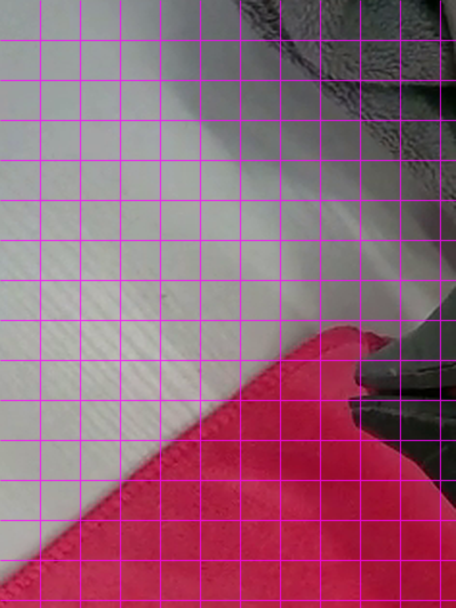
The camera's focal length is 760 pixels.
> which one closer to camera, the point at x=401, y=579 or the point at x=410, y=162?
Closer: the point at x=410, y=162
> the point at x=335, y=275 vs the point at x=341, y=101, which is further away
My answer is the point at x=335, y=275.
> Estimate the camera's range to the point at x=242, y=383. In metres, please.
I'd estimate 0.244 m.
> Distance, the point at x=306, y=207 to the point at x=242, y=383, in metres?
approx 0.059 m
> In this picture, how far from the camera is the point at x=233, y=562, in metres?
Looks like 0.243 m.
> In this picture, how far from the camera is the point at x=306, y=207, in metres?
I'd say 0.243 m.
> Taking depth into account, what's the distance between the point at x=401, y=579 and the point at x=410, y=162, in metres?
Around 0.137 m.
